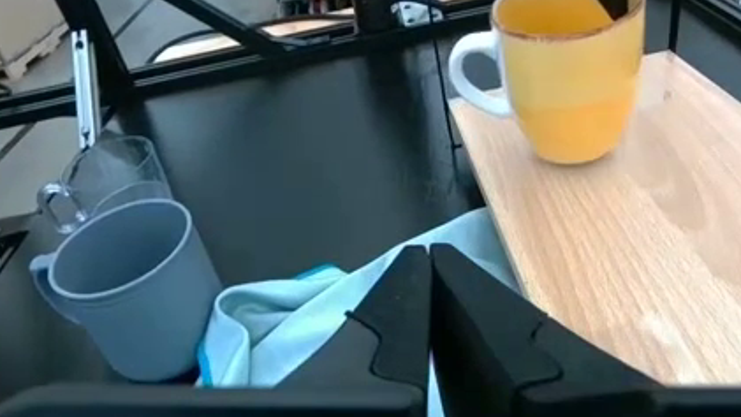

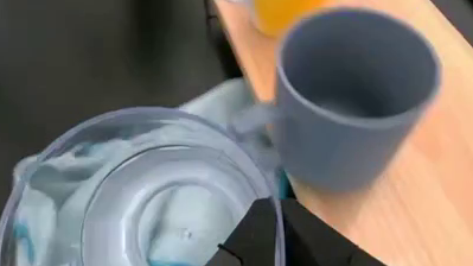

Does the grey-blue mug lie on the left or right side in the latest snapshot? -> right
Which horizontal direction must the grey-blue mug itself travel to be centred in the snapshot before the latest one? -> right
